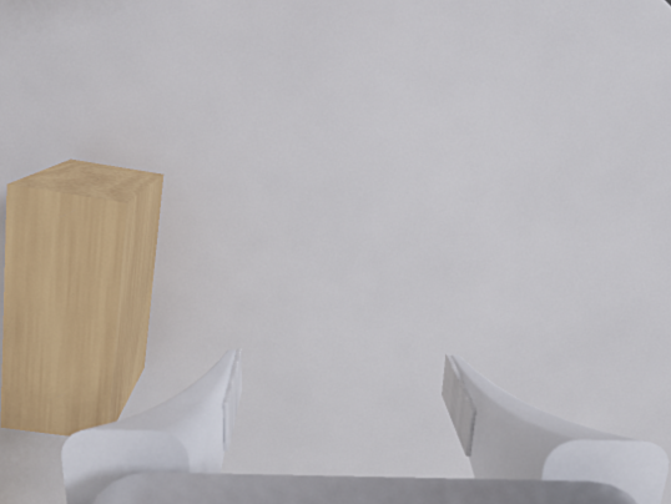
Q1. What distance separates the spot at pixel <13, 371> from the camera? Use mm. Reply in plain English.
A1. Looking through the camera, the spot at pixel <13, 371> is about 252 millimetres away.

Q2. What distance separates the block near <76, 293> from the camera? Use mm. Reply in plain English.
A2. Looking through the camera, the block near <76, 293> is about 243 millimetres away.

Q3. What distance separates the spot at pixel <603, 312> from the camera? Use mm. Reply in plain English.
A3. Looking through the camera, the spot at pixel <603, 312> is about 337 millimetres away.

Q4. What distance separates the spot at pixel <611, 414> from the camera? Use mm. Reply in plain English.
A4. Looking through the camera, the spot at pixel <611, 414> is about 357 millimetres away.

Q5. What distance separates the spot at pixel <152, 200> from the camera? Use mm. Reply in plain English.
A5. Looking through the camera, the spot at pixel <152, 200> is about 282 millimetres away.

